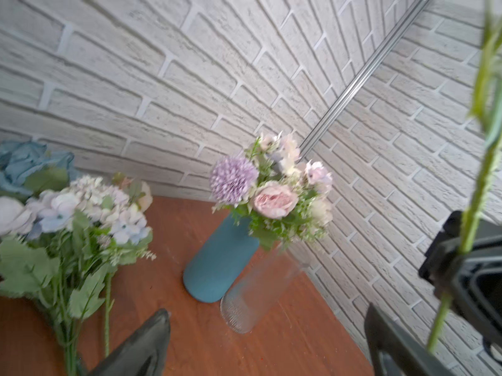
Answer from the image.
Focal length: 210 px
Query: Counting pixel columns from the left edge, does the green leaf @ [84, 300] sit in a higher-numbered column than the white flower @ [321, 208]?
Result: No
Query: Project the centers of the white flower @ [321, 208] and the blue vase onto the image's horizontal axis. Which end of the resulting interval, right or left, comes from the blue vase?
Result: Left
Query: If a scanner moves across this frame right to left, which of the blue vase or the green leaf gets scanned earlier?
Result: The blue vase
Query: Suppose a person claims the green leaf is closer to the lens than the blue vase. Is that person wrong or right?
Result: Right
